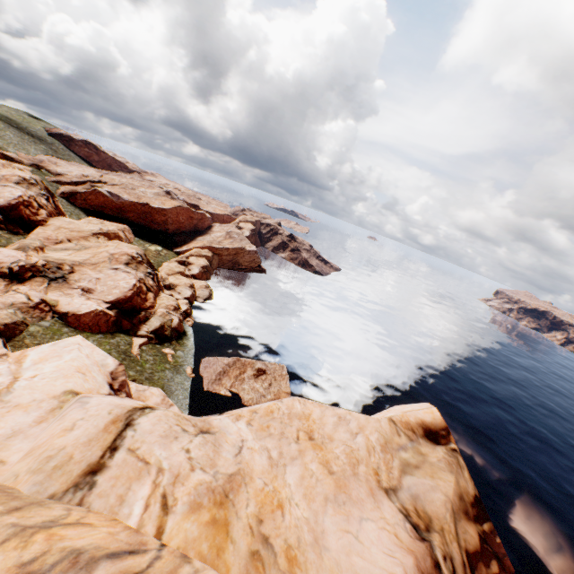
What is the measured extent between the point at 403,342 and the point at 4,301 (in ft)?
256

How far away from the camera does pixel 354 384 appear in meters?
51.0

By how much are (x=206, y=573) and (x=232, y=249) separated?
253 feet

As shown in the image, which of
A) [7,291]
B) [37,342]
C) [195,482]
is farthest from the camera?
[7,291]

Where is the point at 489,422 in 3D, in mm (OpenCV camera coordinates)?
(38472, 25847, 54594)

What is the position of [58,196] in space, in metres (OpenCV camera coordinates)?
(-50.63, -19.99, 63.66)

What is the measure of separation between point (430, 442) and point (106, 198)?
256 ft

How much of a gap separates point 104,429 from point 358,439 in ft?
29.6

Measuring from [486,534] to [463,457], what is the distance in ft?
131

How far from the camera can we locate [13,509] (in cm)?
504

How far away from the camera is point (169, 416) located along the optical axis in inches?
366

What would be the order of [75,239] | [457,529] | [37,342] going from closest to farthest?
1. [457,529]
2. [37,342]
3. [75,239]

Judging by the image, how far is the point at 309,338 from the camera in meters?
60.9

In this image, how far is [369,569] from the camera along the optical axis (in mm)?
7246

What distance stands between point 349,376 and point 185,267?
140 feet

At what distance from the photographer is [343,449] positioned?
36.1ft

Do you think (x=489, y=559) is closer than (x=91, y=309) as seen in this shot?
Yes

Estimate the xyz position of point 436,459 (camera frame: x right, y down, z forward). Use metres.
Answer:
(6.59, 7.62, 12.67)

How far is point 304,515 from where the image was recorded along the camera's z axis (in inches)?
320

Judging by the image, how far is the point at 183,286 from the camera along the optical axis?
56.8 m

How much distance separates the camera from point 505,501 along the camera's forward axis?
38.0 meters

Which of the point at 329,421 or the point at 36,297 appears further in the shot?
the point at 36,297

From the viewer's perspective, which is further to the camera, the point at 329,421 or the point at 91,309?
the point at 91,309
